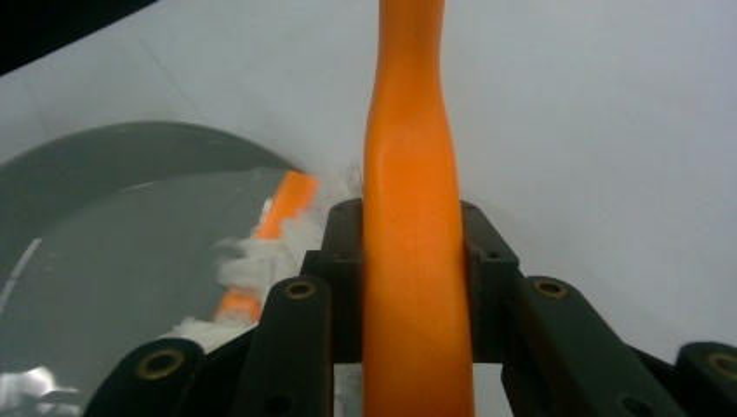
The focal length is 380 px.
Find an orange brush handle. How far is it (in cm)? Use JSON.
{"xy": [418, 376], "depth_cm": 7.4}
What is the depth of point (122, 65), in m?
0.29
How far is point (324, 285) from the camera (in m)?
0.07
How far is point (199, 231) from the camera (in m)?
0.20
